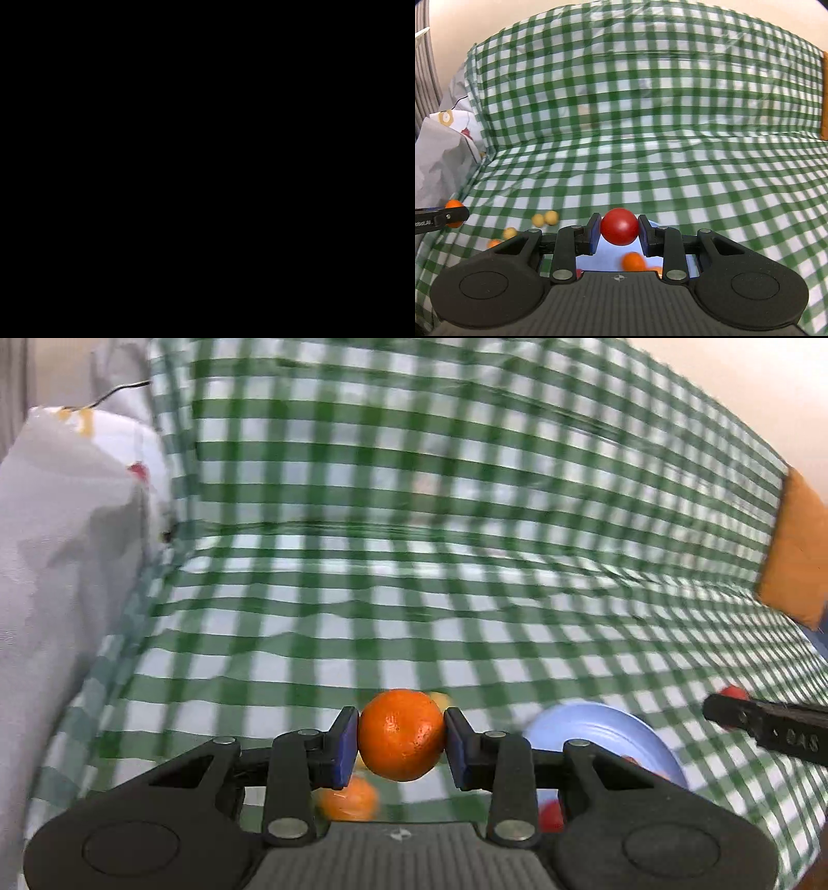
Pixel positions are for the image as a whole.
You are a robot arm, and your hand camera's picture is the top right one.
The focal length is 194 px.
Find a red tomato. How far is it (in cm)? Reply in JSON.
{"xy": [619, 226], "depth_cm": 12.8}
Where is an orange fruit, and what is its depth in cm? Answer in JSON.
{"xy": [633, 260], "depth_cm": 24.1}
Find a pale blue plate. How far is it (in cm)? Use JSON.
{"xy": [606, 254], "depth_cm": 28.6}
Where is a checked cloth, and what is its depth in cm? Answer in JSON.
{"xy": [647, 129], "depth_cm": 56.9}
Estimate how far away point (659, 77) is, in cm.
49.6
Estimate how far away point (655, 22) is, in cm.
42.1
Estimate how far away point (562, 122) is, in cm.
55.4
